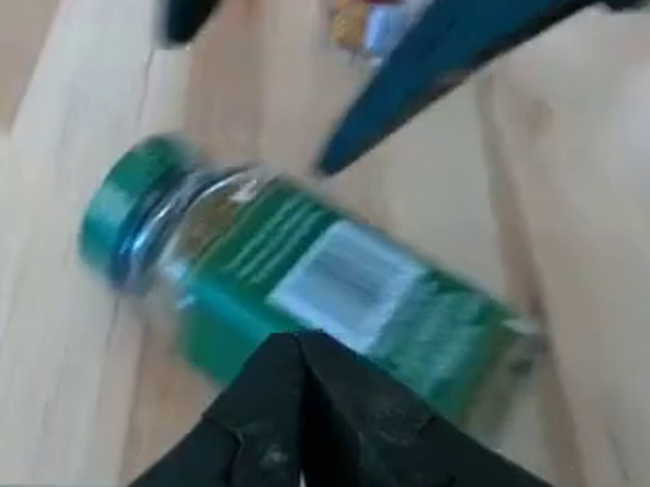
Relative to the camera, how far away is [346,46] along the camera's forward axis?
265 millimetres

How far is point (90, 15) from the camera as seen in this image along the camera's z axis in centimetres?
27.2

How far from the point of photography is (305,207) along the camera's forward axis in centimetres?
16.0

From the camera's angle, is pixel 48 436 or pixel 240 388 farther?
pixel 48 436

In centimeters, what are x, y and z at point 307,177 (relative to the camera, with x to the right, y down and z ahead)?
(-0.7, -2.2, 23.2)

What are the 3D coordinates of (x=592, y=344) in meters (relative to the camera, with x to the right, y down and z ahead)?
(0.076, 0.029, 0.207)

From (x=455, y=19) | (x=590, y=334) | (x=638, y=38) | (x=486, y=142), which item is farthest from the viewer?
(x=638, y=38)

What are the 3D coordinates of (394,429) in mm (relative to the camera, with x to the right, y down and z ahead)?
(7, 20, 73)

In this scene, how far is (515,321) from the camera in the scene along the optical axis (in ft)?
0.507

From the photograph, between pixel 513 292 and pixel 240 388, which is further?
pixel 513 292

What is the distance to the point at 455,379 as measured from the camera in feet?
0.466

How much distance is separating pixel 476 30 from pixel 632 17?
0.757 ft

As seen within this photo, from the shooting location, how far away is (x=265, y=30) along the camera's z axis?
0.281 m

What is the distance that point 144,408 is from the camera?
17.0 centimetres

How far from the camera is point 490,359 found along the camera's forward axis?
0.482ft

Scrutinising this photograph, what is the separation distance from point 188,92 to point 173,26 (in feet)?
0.274

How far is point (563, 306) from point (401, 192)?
62 mm

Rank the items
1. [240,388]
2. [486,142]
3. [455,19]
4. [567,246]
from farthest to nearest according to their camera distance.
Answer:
[486,142] > [567,246] > [455,19] > [240,388]

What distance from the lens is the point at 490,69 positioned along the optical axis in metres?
0.285

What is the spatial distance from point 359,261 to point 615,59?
20.3 cm

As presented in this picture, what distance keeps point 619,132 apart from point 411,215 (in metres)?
0.098

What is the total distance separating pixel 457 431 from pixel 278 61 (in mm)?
220

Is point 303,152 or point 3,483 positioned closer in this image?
point 3,483
